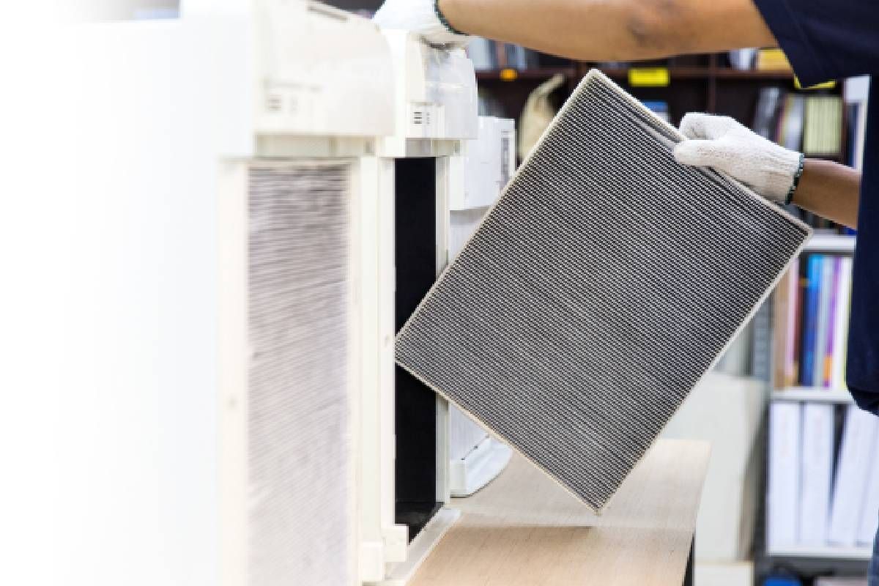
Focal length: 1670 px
<question>Can I get the width of the dusty mesh filter at (x=597, y=291)? Tell me briefly.</question>
<answer>About 0.29 m.</answer>
<question>Give me the longest visible dimension of the colorful book spine at (x=841, y=325). Tell me briefly.</question>
<answer>0.27 m end to end.</answer>
<question>narrower than 0.05 m, the colorful book spine at (x=841, y=325)? Write 1 for yes and 0 for no.</question>
<answer>1</answer>
<question>Is it the white work glove at (x=738, y=154) or the colorful book spine at (x=841, y=325) that's closer to the camera? Answer in a sentence.</question>
<answer>The nearer one is the white work glove.</answer>
